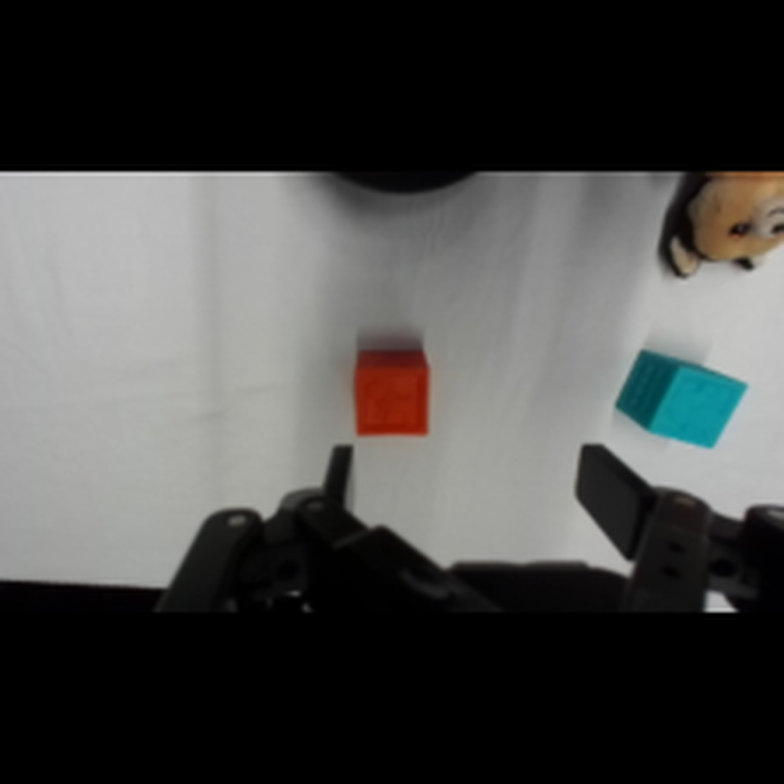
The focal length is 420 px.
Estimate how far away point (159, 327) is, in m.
0.35
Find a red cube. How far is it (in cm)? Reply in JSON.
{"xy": [393, 386], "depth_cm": 31.1}
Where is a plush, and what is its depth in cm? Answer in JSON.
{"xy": [736, 215], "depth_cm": 27.5}
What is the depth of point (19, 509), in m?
0.42
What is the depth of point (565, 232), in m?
0.33
